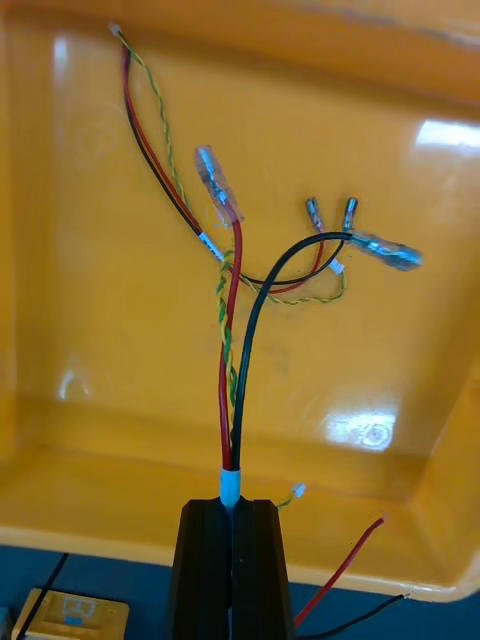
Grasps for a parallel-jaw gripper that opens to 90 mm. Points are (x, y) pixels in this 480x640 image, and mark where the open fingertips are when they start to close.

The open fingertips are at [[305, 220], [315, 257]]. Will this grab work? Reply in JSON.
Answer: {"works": true}

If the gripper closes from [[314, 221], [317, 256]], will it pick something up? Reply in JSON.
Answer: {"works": true}

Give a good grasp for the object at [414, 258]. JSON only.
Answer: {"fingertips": [[317, 211], [324, 259]]}

